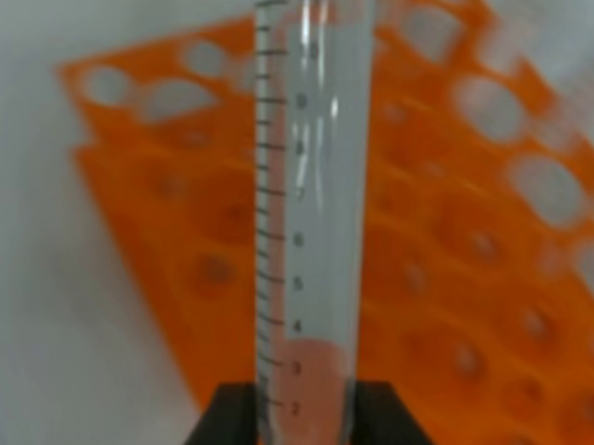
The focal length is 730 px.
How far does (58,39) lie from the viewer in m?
0.30

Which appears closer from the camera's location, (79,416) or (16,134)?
(79,416)

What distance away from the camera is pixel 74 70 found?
11.55 inches

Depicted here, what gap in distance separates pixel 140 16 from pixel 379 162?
11.8 cm

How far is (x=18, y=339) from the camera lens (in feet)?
0.81

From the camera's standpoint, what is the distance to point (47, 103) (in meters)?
0.29

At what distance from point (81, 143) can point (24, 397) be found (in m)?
0.10

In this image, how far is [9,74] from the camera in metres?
0.29

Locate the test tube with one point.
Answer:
(307, 184)

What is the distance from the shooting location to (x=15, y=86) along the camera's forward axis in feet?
0.94

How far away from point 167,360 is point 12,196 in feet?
0.27

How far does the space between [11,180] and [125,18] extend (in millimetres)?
87

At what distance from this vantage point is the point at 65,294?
25.7 cm

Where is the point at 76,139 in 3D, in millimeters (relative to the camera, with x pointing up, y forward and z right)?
(32, 281, -84)

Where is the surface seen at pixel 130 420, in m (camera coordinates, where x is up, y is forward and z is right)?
(-0.066, 0.245, -0.056)

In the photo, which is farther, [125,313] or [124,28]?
[124,28]

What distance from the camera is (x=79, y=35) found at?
30.1cm

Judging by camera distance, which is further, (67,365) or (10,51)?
(10,51)
